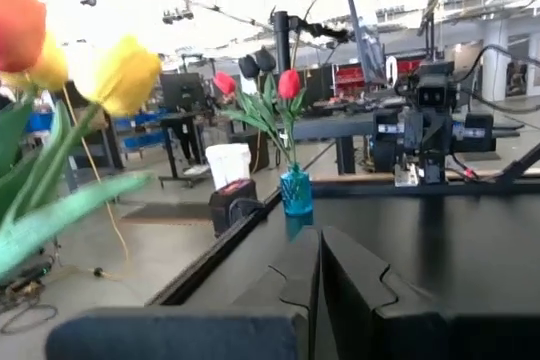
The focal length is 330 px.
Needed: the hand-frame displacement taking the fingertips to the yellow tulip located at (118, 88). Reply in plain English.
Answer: About 10.9 cm to the left, 4.3 cm up and 9.4 cm forward.
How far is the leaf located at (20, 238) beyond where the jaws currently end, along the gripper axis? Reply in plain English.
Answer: 4.5 cm or so.
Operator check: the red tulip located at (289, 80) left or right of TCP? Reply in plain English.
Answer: Should be left.
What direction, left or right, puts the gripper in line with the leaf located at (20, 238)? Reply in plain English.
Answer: Going by the photo, left.
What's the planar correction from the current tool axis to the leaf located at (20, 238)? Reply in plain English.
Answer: The sideways and vertical offset from the gripper's axis to the leaf located at (20, 238) is 14.6 cm to the left and 2.6 cm down.
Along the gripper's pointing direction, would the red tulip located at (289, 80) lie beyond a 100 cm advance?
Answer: No
